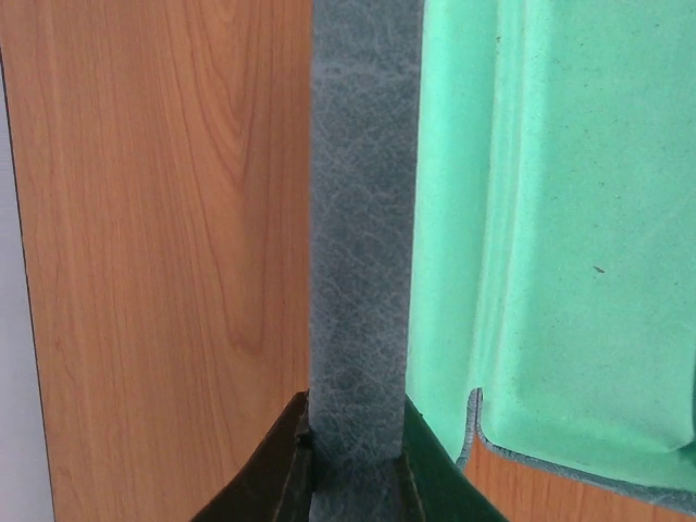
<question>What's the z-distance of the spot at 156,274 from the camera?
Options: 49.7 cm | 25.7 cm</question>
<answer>25.7 cm</answer>
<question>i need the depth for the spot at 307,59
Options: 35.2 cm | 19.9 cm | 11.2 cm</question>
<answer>19.9 cm</answer>
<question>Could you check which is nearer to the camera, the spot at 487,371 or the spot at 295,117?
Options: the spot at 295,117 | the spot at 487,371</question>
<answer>the spot at 487,371</answer>
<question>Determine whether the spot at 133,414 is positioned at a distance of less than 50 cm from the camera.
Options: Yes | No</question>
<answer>Yes</answer>
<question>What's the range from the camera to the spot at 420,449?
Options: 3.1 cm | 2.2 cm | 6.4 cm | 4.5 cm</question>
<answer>6.4 cm</answer>
